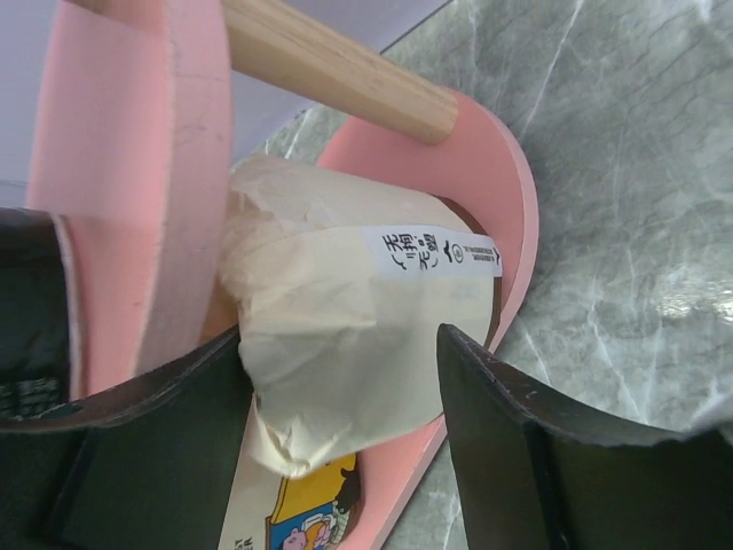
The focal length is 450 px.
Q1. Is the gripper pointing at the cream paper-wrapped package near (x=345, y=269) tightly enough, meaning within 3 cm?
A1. Yes

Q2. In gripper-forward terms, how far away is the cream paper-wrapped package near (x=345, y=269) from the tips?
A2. 1.0 cm

